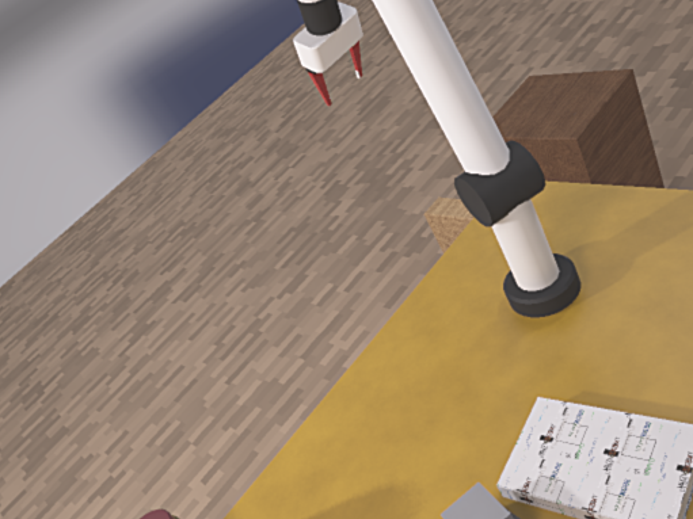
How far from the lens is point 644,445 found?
75.6 cm

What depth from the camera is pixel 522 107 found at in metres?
2.18

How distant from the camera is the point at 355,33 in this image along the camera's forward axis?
1.21 metres

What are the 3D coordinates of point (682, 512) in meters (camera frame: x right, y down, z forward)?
(0.326, 0.246, 0.705)

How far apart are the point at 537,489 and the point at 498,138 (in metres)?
0.41

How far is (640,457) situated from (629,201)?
465 millimetres

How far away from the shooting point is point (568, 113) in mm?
2041

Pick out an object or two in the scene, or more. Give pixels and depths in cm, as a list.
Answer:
- book (606, 468): 75.6 cm

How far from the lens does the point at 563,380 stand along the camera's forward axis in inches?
35.24

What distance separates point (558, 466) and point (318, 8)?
0.76 m

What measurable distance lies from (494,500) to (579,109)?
60.24 inches

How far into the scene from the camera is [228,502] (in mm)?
2264

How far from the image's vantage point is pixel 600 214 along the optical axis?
109.8cm

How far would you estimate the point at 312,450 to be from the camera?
3.266 feet

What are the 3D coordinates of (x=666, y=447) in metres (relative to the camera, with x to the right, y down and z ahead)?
(0.327, 0.193, 0.744)
